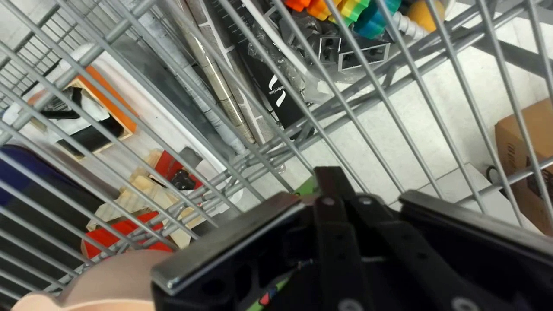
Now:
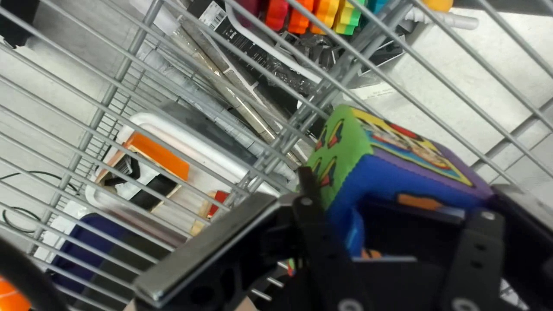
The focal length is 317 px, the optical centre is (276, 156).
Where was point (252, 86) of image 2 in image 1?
[226, 49]
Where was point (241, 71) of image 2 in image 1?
[219, 29]
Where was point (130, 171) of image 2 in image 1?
[68, 107]
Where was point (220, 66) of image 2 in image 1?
[198, 18]
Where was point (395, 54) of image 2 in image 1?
[377, 59]
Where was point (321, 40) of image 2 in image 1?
[313, 24]
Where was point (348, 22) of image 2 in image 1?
[349, 15]
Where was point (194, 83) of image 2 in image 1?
[162, 27]
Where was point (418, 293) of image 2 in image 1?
on the gripper
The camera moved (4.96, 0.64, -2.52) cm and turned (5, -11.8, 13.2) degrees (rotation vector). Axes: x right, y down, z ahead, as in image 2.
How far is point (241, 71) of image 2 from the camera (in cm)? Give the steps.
Match in image 1: (219, 29)
Lens distortion: small
Corrected for the turn = (219, 29) rotated by (-5, 11.8, -13.2) degrees = (262, 71)
Shift in x = 262 - 241 = 21 px
Pixels from centre = 262 - 276 = -14 px
Depth = (focal length * move right - pixels from centre * move ahead) / shift = (317 * 4.96 - (-14) * (-2.52)) / 21 = (1572.32 - 35.28) / 21 = 1537.04 / 21 = 73.2 cm
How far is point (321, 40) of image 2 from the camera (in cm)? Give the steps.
Match in image 1: (313, 24)
Lens distortion: small
Corrected for the turn = (313, 24) rotated by (-5, 11.8, -13.2) degrees = (350, 39)
Shift in x = 350 - 321 = 29 px
Pixels from centre = 350 - 276 = 74 px
Depth = (focal length * move right - pixels from centre * move ahead) / shift = (317 * 4.96 - 74 * (-2.52)) / 29 = (1572.32 - (-186.48)) / 29 = 1758.8 / 29 = 60.6 cm
